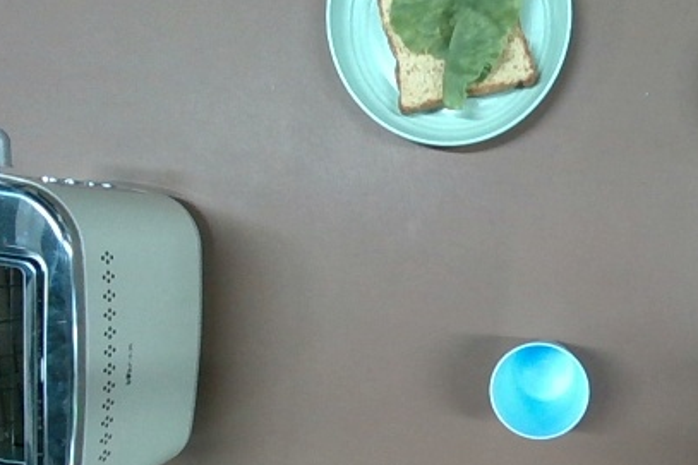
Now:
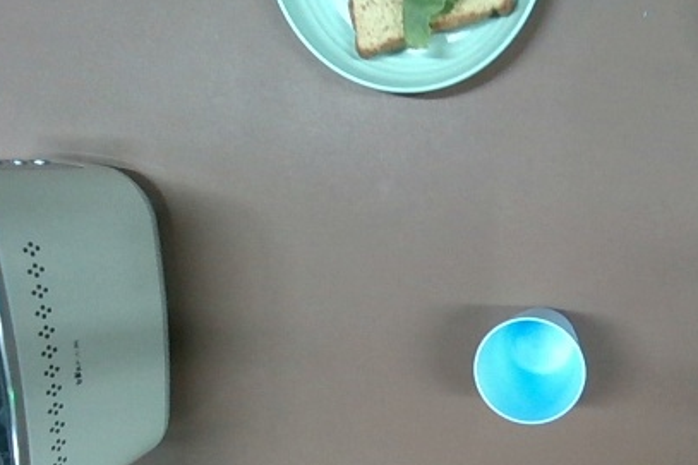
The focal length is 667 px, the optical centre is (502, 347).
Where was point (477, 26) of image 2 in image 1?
[504, 94]
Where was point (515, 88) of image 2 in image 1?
[533, 147]
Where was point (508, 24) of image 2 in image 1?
[531, 95]
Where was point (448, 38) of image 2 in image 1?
[479, 103]
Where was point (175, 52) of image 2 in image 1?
[234, 98]
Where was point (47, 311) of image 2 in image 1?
[112, 314]
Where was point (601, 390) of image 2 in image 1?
[599, 413]
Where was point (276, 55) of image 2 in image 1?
[325, 107]
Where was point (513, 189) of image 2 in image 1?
[527, 234]
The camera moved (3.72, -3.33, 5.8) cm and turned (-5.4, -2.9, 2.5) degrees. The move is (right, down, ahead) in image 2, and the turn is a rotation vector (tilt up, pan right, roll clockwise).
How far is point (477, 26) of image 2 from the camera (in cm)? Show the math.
Match in image 1: (504, 94)
Lens distortion: small
With the camera's turn undone = (504, 94) rotated by (5.4, 2.9, -2.5) degrees = (526, 18)
Disparity in x = 526 - 477 = 49 px
Pixels from centre = 526 - 502 = 24 px
Depth = (focal length × move right - pixels from centre × move ahead) / disparity = (667 × 3.72 - 24 × 5.8) / 49 = (2481.24 - 139.2) / 49 = 2342.04 / 49 = 47.8 cm
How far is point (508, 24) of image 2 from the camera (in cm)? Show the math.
Match in image 1: (531, 95)
Lens distortion: small
With the camera's turn undone = (531, 95) rotated by (5.4, 2.9, -2.5) degrees = (554, 17)
Disparity in x = 554 - 508 = 46 px
Pixels from centre = 554 - 502 = 52 px
Depth = (focal length × move right - pixels from centre × move ahead) / disparity = (667 × 3.72 - 52 × 5.8) / 46 = (2481.24 - 301.6) / 46 = 2179.64 / 46 = 47.4 cm
